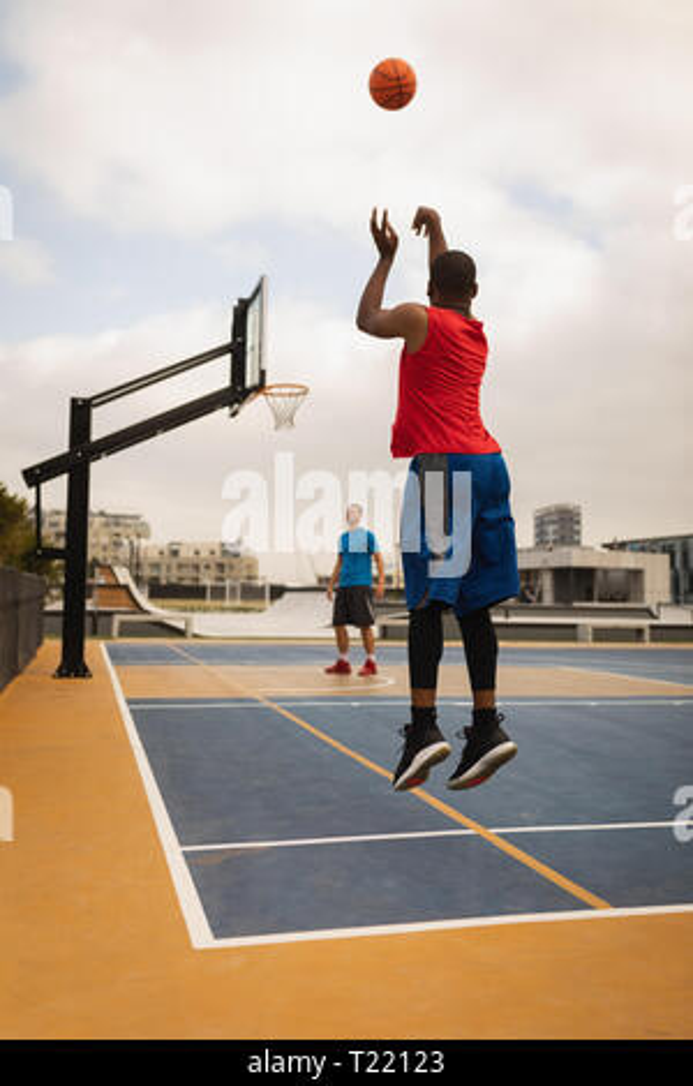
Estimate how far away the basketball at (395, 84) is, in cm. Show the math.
Edge pixels: (392, 57), (392, 112)
True size ≈ 23.5 cm
Size in the image = 112 - 57 = 55 px
Focal length ≈ 950 px
Depth = focal length · true size / size in the image = 950 · 23.5 / 55 = 405.9 cm
